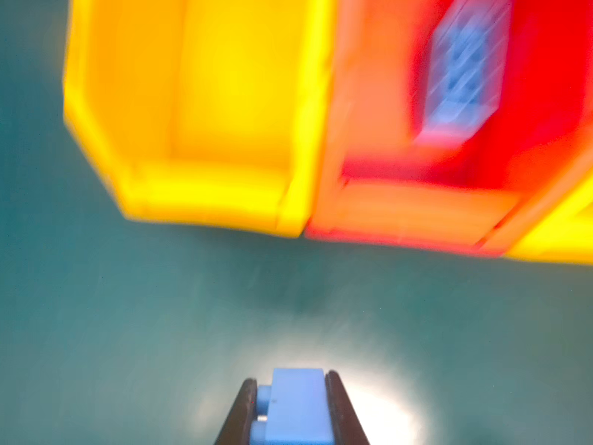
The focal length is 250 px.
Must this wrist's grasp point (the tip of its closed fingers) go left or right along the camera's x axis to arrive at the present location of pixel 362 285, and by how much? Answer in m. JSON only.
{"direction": "right", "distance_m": 0.055}

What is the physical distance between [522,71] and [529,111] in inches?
1.02

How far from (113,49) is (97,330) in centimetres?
19.1

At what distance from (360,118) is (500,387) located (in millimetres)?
214

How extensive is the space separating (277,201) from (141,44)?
13.6 cm

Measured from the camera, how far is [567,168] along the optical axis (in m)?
0.118

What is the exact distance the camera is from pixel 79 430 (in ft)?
0.615

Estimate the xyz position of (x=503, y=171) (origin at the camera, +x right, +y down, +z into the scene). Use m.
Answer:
(0.122, -0.028, 0.154)

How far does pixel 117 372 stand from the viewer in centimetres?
19.0

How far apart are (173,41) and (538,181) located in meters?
0.251

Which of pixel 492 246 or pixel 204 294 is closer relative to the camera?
pixel 492 246

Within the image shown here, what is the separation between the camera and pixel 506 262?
0.629ft

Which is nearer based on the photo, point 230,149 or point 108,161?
point 108,161

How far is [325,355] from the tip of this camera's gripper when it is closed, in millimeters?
109

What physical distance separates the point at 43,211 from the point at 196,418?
0.202 m

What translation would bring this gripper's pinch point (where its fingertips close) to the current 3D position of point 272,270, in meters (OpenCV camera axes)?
(-0.015, -0.019, 0.102)

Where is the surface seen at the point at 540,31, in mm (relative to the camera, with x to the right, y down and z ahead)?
(130, -96, 143)

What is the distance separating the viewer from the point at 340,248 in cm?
19.4

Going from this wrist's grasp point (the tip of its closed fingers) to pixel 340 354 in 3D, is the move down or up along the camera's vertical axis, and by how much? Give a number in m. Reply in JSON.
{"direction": "down", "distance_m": 0.040}

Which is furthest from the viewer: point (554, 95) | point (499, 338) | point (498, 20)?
point (499, 338)

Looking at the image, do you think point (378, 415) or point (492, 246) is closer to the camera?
point (492, 246)

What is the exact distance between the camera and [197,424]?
0.613 ft

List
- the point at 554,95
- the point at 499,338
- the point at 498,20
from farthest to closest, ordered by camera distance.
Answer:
the point at 499,338, the point at 498,20, the point at 554,95

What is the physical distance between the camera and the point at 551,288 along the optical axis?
19.1 cm

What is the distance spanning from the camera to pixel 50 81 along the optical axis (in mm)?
206

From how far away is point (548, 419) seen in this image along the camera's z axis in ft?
0.606

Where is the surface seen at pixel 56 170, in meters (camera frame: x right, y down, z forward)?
(-0.200, -0.041, 0.201)
